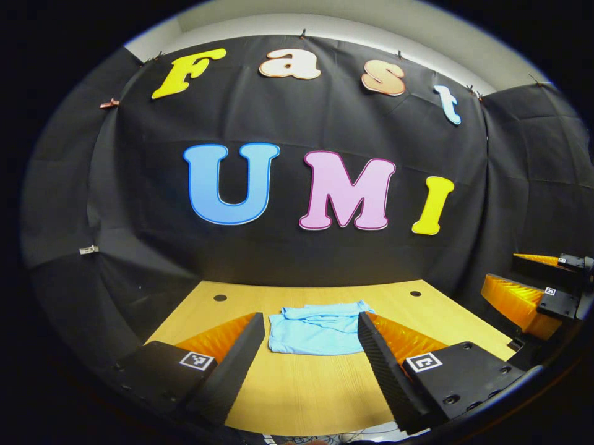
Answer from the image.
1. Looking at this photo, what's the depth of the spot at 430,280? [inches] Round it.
Approx. 33 inches
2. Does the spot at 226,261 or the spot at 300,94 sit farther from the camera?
The spot at 226,261
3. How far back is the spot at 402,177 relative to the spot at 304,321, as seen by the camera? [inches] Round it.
Approx. 4 inches
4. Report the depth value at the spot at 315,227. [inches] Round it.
Approx. 28 inches
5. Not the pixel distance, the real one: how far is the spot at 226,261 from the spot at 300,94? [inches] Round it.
Approx. 31 inches
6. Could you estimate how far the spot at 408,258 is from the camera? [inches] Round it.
Approx. 31 inches
